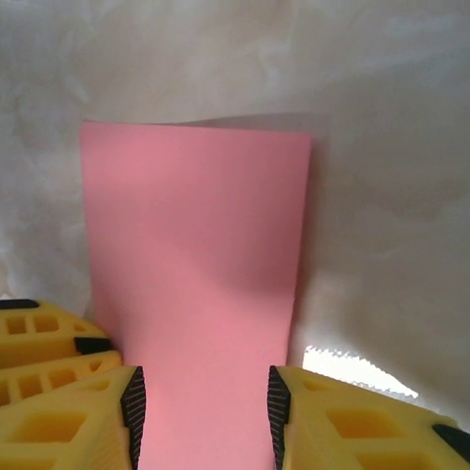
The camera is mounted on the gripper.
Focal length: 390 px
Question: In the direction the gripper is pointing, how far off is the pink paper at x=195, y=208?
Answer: About 47 mm.

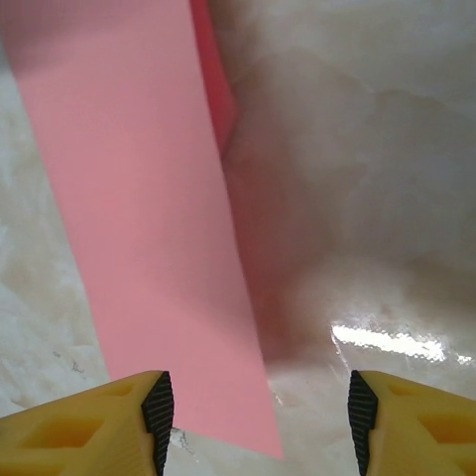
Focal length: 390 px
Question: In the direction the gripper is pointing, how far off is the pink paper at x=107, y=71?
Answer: About 96 mm.

